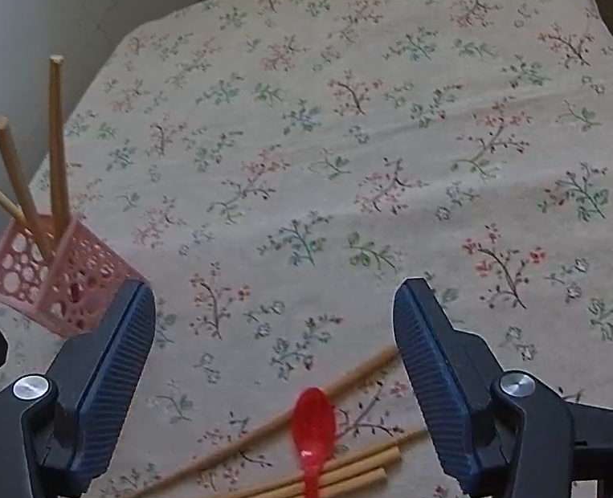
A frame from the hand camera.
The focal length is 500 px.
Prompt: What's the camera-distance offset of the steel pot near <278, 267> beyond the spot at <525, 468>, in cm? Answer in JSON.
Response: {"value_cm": null}

